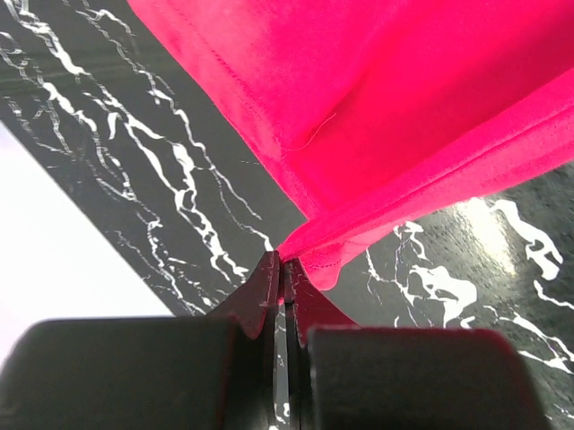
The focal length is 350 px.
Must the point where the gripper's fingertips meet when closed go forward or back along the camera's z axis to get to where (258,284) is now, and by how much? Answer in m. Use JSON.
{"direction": "back", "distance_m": 0.041}

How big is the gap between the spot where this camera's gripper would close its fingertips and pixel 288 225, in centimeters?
8.7

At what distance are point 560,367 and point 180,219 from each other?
0.269 metres

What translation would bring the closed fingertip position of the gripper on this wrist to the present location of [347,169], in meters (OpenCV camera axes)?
(0.035, -0.047, 0.047)

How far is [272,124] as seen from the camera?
195mm

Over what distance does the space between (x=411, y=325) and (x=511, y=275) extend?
0.071 m

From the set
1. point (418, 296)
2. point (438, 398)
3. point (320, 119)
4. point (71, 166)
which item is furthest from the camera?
point (71, 166)

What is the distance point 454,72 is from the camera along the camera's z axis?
0.153m

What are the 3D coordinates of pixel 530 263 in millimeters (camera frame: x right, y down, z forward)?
(129, 24, 184)

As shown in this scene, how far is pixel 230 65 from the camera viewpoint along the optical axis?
0.192 metres

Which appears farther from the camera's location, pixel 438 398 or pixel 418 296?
pixel 418 296

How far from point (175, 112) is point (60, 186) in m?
0.165

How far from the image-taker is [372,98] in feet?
0.564

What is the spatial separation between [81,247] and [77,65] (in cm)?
18.1

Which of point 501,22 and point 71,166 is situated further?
point 71,166

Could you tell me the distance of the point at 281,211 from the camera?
233 millimetres

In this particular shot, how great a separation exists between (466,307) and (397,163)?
10.1cm

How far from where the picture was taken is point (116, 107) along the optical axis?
9.78 inches

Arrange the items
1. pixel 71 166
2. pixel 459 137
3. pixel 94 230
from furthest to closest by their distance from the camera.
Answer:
pixel 94 230
pixel 71 166
pixel 459 137

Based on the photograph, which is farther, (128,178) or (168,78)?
(128,178)

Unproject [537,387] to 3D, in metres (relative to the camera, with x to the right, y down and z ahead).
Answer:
(0.156, 0.106, 0.216)

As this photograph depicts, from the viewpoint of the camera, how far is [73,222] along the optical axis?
1.094ft

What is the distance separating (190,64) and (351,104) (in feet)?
0.315

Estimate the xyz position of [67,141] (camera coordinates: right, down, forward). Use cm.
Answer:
(-18.2, -6.4, 28.5)

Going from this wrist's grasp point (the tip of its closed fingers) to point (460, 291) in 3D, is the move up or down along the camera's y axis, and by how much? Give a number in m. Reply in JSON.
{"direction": "down", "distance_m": 0.025}

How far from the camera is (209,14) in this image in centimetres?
18.4

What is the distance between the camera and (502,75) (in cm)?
14.7
